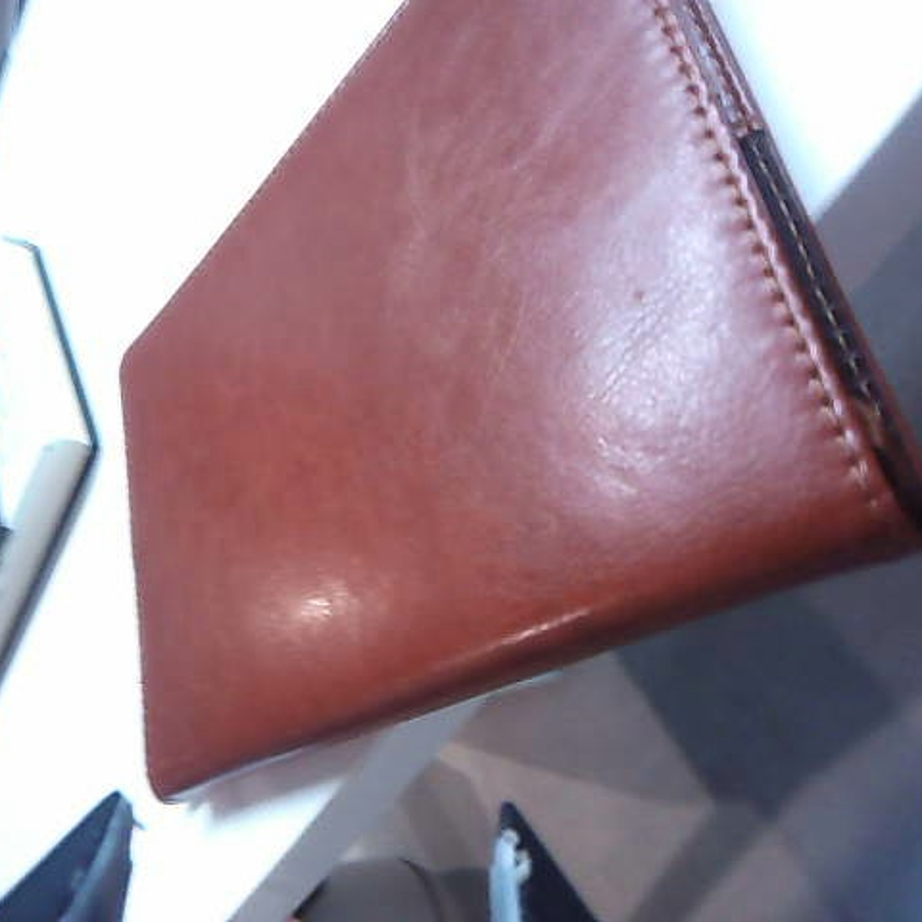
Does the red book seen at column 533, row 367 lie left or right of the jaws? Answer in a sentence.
Measured against the claw, the red book seen at column 533, row 367 lies right.
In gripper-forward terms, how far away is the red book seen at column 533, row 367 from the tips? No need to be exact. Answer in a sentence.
The approach depth from the fingertips to the red book seen at column 533, row 367 is about 8cm.
